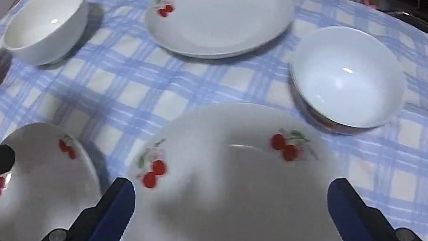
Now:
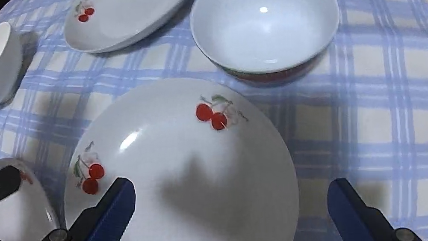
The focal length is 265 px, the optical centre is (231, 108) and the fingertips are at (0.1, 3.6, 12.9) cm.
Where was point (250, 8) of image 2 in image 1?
[337, 64]
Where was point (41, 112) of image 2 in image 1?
[98, 90]
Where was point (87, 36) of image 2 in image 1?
[166, 32]
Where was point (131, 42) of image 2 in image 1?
[218, 57]
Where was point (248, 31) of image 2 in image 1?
[325, 81]
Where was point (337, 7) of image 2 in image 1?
[404, 87]
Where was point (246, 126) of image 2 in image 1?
[315, 165]
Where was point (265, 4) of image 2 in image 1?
[350, 66]
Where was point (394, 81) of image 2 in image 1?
[424, 155]
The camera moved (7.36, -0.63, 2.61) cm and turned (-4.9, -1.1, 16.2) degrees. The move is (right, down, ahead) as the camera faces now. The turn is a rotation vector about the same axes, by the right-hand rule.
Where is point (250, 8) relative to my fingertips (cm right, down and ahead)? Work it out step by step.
In image 1: (337, 64)
Lens distortion: small
Without the rotation = (337, 64) rotated by (4.9, 1.1, -16.2) degrees = (325, 11)
Disparity in x = 325 − 250 = 75 px
Pixels from centre = 325 − 231 = 94 px
Depth = (focal length × move right − pixels from centre × move ahead) ÷ disparity = (265 × 7.36 − 94 × 2.61) ÷ 75 = (1950.4 − 245.34) ÷ 75 = 1705.06 ÷ 75 = 22.7 cm
Right of the camera ≈ 1.7 cm
Down from the camera ≈ -9.0 cm
Offset = (right, down, depth) − fingertips = (1.7, -9.0, 22.7) − (0.1, 3.6, 12.9) = (1.6, -12.6, 9.8) cm
Is that point where the fingertips would close? no
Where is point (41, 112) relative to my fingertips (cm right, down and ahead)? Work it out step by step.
In image 1: (98, 90)
Lens distortion: too large to triangulate
Depth ≈ 25.5 cm
Right of the camera ≈ -22.6 cm
Down from the camera ≈ 0.5 cm
Offset = (right, down, depth) − fingertips = (-22.6, 0.5, 25.5) − (0.1, 3.6, 12.9) = (-22.7, -3.1, 12.6) cm
Is that point where the fingertips would close? no
